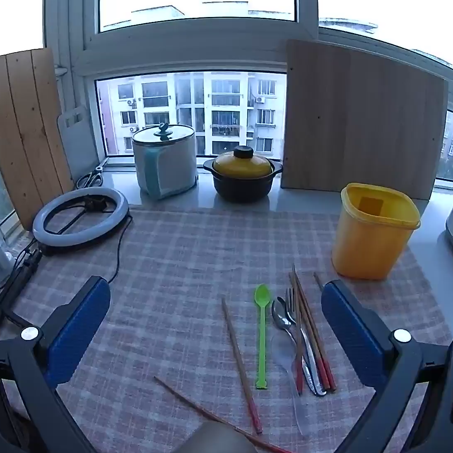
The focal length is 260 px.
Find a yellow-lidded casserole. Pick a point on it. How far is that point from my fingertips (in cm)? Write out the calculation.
Where the fingertips would meet: pixel (212, 276), depth ≈ 13.1 cm
Yellow-lidded casserole: pixel (244, 174), depth ≈ 60.7 cm
Forward = object depth − fingertip depth = 60.7 − 13.1 = 47.6 cm
Right of the fingertips ≈ 7.4 cm
Down from the fingertips ≈ -12.0 cm
Total distance = √(forward² + right² + down²) = √(47.6² + 7.4² + (-12.0)²) = 49.6 cm
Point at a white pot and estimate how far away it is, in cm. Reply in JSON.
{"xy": [167, 166], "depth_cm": 60.3}
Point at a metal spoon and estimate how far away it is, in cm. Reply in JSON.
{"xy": [282, 315], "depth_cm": 36.0}
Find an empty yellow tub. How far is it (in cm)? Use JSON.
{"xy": [374, 232], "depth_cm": 34.9}
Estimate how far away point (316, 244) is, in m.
0.508
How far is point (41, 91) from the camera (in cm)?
47.2
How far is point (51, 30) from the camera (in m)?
0.510
